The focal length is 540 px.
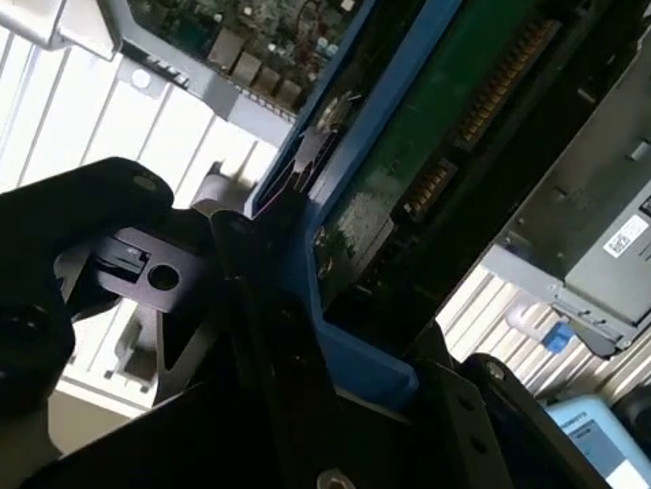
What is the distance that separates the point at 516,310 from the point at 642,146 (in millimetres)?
130

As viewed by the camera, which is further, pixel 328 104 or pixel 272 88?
pixel 272 88

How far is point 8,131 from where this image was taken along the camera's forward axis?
426mm

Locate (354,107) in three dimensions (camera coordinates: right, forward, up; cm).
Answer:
(0.8, 15.4, 3.9)

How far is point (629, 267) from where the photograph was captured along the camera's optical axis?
33.3 centimetres

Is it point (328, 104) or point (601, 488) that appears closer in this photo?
point (601, 488)

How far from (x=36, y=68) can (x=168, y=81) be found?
20.0cm

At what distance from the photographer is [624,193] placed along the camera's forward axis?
0.33 metres

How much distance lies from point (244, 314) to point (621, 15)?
88 millimetres

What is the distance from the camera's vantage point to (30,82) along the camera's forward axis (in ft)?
1.35

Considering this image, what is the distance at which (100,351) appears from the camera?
1.722ft

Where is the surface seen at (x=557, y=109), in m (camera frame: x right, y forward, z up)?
(0.045, 0.107, 0.026)

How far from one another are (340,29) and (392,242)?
0.32 m

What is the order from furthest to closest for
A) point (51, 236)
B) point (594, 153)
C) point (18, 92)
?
point (18, 92)
point (594, 153)
point (51, 236)

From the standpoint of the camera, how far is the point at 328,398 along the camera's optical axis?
0.264 ft

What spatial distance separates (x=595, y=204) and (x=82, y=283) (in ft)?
1.06

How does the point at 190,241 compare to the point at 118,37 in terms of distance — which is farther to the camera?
the point at 118,37

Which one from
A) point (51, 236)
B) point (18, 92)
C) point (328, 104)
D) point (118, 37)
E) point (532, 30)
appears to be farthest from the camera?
point (18, 92)

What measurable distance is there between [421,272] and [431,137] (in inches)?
1.12

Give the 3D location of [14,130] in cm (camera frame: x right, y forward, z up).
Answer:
(-25.2, 42.5, 9.2)

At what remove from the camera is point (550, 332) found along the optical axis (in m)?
0.37

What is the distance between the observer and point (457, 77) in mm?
114

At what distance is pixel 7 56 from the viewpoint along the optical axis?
40.2 cm
